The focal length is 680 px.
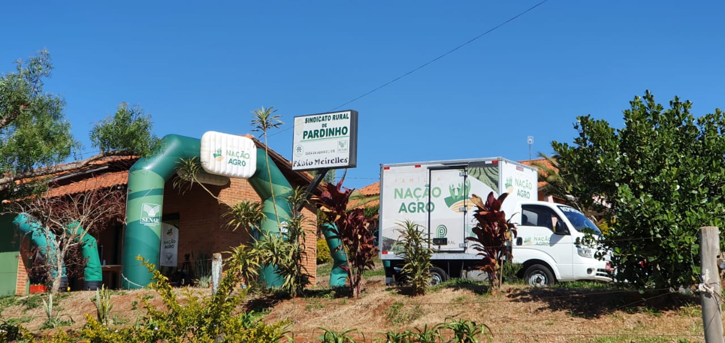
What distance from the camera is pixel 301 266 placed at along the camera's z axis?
44.4ft

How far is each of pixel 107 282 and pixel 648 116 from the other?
724 inches

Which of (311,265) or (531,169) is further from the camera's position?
(311,265)

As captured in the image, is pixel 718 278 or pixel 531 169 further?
pixel 531 169

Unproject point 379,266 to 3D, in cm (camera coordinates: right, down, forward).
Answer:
(75, 412, 2950)

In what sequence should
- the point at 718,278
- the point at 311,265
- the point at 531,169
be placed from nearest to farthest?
the point at 718,278 → the point at 531,169 → the point at 311,265

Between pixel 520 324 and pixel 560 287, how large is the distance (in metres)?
2.04

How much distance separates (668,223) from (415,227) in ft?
21.9

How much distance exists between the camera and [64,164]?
35.6ft

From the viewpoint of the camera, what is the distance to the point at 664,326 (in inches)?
376

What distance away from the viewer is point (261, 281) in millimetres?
14508

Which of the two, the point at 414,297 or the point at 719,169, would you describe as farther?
the point at 414,297

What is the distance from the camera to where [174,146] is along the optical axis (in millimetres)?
18031

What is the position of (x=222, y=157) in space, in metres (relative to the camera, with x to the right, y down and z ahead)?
(-3.79, -0.38, 18.44)

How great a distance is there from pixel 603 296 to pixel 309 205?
1353 cm

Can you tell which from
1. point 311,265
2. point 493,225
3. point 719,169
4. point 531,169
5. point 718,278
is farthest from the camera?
point 311,265

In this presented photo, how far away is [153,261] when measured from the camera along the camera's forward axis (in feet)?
56.2

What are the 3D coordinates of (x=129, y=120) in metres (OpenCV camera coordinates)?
(-4.21, -0.93, 12.26)

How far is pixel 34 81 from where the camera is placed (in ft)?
34.6

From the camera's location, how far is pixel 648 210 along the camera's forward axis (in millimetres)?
9742

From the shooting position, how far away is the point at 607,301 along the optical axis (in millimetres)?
10695

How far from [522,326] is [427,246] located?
517 cm

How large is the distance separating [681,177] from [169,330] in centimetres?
750
